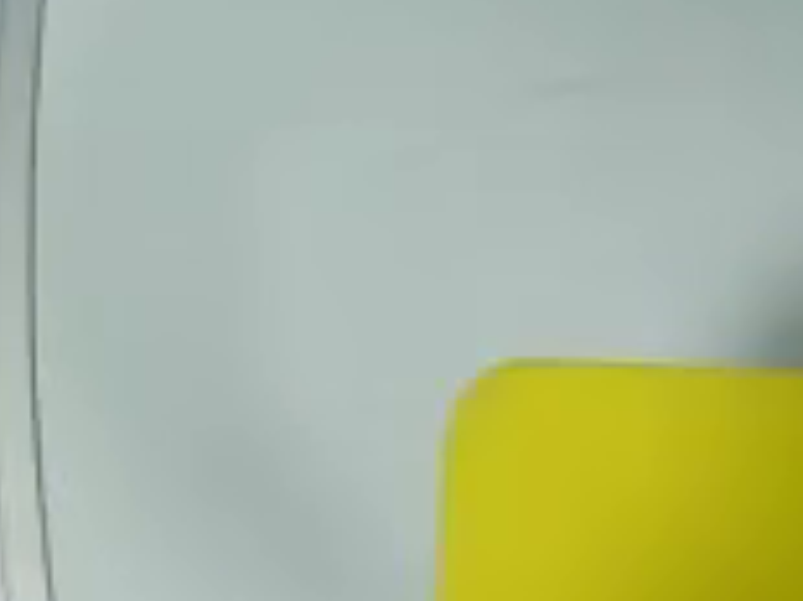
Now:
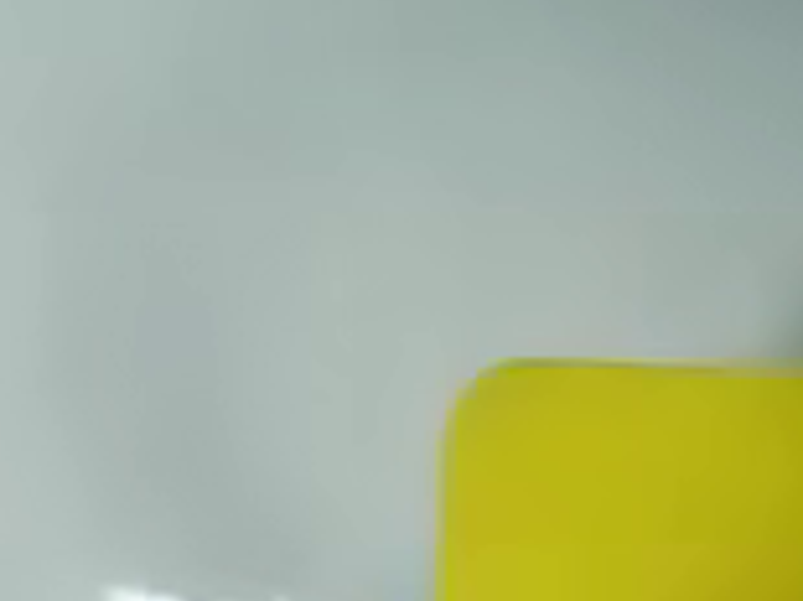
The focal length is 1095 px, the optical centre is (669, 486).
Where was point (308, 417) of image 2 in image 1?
out of view
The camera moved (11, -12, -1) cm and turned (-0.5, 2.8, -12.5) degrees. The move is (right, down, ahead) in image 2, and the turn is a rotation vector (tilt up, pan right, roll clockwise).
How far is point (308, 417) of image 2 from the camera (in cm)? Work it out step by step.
Match in image 1: out of view, so can't triangulate
Depth by eye ≈ 20.9 cm
